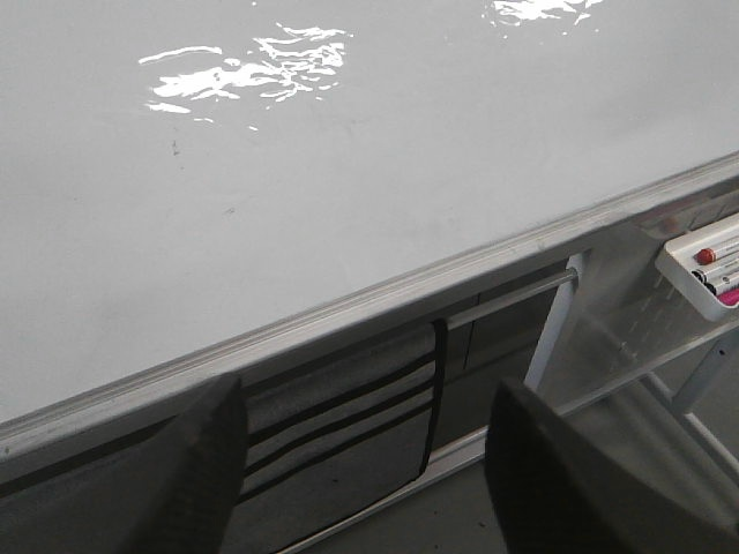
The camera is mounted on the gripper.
(1) Quick one: depth of the surface at <268, 537>? Use a full sentence.
Solution: The depth of the surface at <268, 537> is 0.559 m.
(2) Quick one: depth of the surface at <395, 344>? Use a full sentence.
Solution: The depth of the surface at <395, 344> is 0.448 m.
(3) Quick one: depth of the surface at <504, 25>? Use a full sentence.
Solution: The depth of the surface at <504, 25> is 0.337 m.
(4) Quick one: depth of the surface at <4, 519>? Use a full sentence.
Solution: The depth of the surface at <4, 519> is 0.353 m.
